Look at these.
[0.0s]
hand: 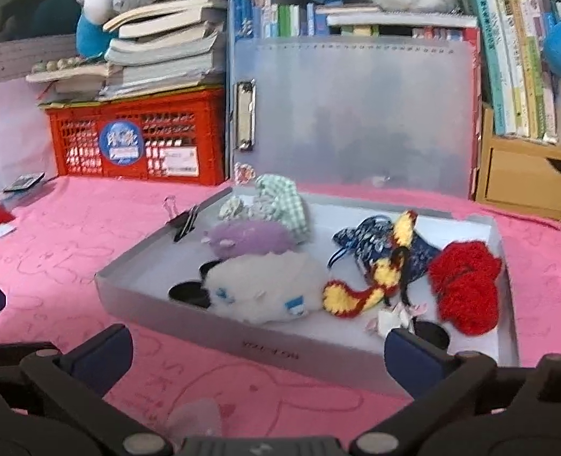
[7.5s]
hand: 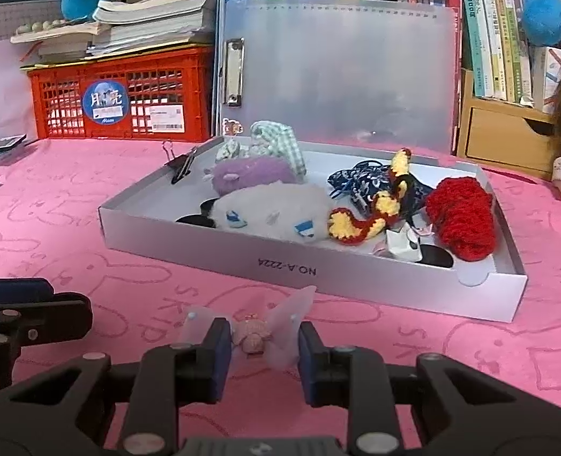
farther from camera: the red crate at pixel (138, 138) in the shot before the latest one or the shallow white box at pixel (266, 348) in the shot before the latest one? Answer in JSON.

{"result": "red crate"}

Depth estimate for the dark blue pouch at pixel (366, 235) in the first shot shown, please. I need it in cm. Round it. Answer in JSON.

{"result_cm": 34}

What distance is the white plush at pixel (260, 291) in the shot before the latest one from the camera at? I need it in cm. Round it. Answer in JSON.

{"result_cm": 26}

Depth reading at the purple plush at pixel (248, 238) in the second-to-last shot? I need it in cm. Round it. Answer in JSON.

{"result_cm": 32}

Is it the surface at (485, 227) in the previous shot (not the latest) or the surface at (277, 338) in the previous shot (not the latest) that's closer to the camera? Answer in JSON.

{"result": "surface at (277, 338) in the previous shot (not the latest)"}

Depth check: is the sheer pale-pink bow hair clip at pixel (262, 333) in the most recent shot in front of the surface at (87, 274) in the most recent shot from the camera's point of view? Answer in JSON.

{"result": true}

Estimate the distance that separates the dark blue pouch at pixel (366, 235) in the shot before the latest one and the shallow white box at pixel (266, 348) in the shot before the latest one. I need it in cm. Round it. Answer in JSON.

{"result_cm": 15}

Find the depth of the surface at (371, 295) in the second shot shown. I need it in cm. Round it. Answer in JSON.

{"result_cm": 23}

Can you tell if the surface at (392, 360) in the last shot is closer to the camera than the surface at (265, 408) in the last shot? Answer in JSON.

{"result": false}

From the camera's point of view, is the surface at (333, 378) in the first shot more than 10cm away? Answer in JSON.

{"result": true}

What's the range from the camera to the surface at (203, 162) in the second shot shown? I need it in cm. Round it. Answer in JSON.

{"result_cm": 42}

